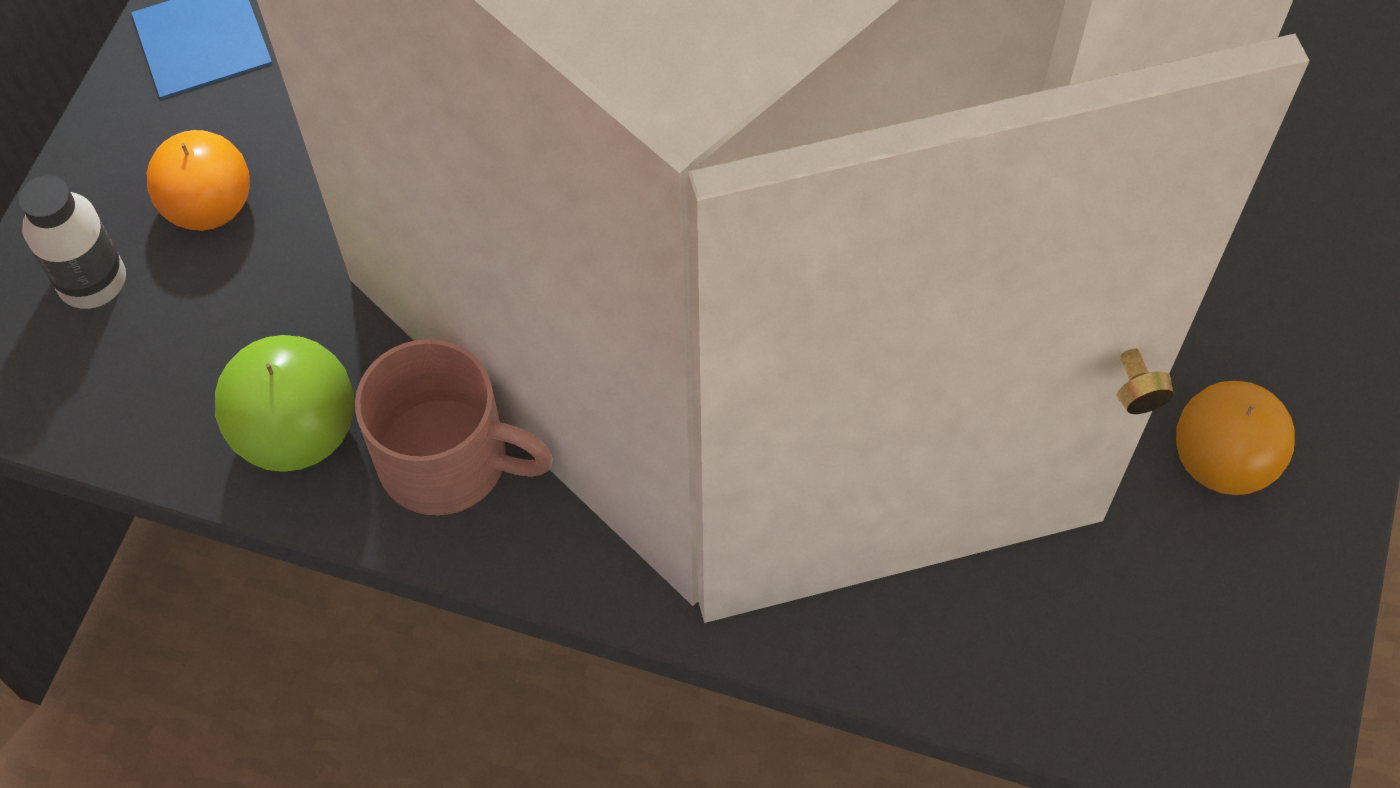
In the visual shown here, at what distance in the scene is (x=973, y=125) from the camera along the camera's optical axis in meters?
0.72

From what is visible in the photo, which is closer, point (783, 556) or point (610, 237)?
point (610, 237)

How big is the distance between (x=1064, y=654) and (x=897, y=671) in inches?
3.89

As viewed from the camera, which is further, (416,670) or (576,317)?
(416,670)

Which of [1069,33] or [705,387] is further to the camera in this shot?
[1069,33]

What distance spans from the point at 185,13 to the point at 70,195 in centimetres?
23.2

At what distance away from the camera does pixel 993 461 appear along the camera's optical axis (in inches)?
39.71

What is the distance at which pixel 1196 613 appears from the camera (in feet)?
3.64

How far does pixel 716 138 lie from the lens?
2.371 feet

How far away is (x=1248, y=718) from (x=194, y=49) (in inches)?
32.46

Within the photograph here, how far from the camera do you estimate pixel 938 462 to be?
990mm

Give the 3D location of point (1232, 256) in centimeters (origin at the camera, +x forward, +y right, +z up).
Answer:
(122.5, 34.8, 9.0)

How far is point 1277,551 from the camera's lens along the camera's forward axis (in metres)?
1.13

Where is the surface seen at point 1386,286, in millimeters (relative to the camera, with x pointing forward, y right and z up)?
(1213, 444, 70)

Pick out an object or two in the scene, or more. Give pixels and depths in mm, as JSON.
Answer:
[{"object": "mug", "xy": [434, 418], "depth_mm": 1170}]

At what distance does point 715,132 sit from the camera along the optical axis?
0.72m

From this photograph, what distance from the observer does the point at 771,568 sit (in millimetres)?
1059

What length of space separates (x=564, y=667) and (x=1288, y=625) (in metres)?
0.81
